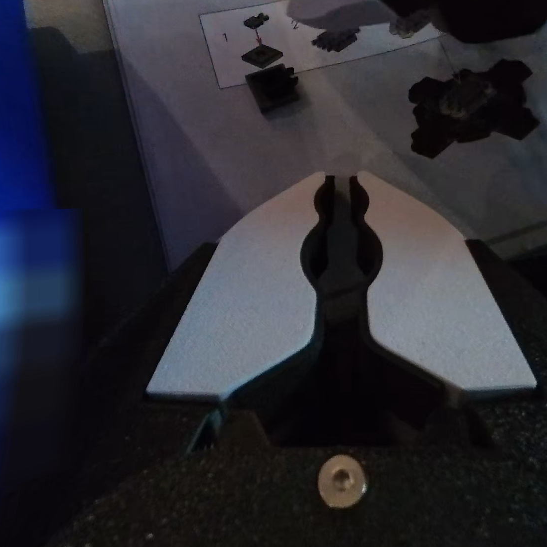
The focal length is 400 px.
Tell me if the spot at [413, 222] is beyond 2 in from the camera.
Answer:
yes
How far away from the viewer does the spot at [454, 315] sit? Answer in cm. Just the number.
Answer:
7.4
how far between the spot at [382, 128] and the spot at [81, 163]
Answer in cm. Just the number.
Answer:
11.0
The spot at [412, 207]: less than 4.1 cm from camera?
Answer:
no
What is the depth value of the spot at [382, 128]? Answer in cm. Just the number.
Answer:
14.4
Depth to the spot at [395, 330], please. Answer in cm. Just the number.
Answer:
7.4
